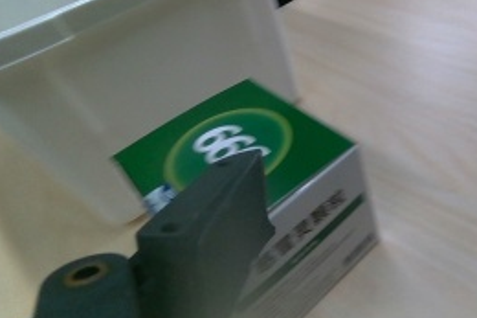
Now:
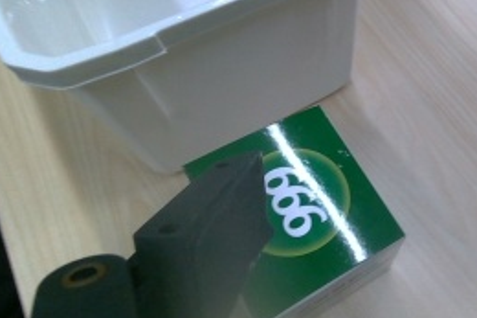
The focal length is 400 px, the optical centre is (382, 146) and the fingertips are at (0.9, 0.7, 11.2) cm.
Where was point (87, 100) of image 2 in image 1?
[2, 114]
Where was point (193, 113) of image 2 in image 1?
[128, 130]
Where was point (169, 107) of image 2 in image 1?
[95, 117]
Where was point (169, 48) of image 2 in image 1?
[76, 36]
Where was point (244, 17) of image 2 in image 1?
[151, 6]
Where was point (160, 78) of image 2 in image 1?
[75, 77]
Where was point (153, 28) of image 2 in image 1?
[54, 13]
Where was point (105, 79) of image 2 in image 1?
[5, 74]
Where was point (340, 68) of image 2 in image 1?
[280, 76]
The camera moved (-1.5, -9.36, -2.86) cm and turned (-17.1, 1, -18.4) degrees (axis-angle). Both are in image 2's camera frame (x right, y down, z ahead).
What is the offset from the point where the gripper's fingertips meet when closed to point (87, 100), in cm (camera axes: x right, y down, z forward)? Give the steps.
Match in image 1: (2, 114)
Lens distortion: small
With the camera's turn undone = (2, 114) rotated by (17.1, -1, 18.4) degrees = (-6, -155)
Disparity in y = -155 − 100 = -255 px
Pixels from centre = -155 − 146 = -301 px
Depth = (focal length × move down − pixels from centre × move ahead) / disparity = (400 × (-9.36) − (-301) × (-2.86)) / (-255) = (-3744 − 860.86) / (-255) = -4604.86 / (-255) = 18.1 cm
Right of the camera = (x − centre x) × depth / focal length = (87 − 382) × 18.1 / 400 = -13.3 cm
Down from the camera = (y − centre y) × depth / focal length = (100 − 146) × 18.1 / 400 = -2.1 cm
Offset = (right, down, depth) − fingertips = (-13.3, -2.1, 18.1) − (0.9, 0.7, 11.2) = (-14.2, -2.8, 6.9) cm
Between the fingers? no
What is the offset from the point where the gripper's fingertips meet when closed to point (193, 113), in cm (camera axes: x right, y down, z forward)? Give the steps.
Match in image 1: (128, 130)
Lens distortion: small
With the camera's turn undone = (128, 130) rotated by (17.1, -1, 18.4) degrees = (134, -86)
Disparity in y = -86 − 113 = -199 px
Pixels from centre = -86 − 146 = -232 px
Depth = (focal length × move down − pixels from centre × move ahead) / disparity = (400 × (-9.36) − (-232) × (-2.86)) / (-199) = (-3744 − 663.52) / (-199) = -4407.52 / (-199) = 22.1 cm
Right of the camera = (x − centre x) × depth / focal length = (193 − 382) × 22.1 / 400 = -10.4 cm
Down from the camera = (y − centre y) × depth / focal length = (113 − 146) × 22.1 / 400 = -1.8 cm
Offset = (right, down, depth) − fingertips = (-10.4, -1.8, 22.1) − (0.9, 0.7, 11.2) = (-11.3, -2.5, 10.9) cm
Between the fingers? no
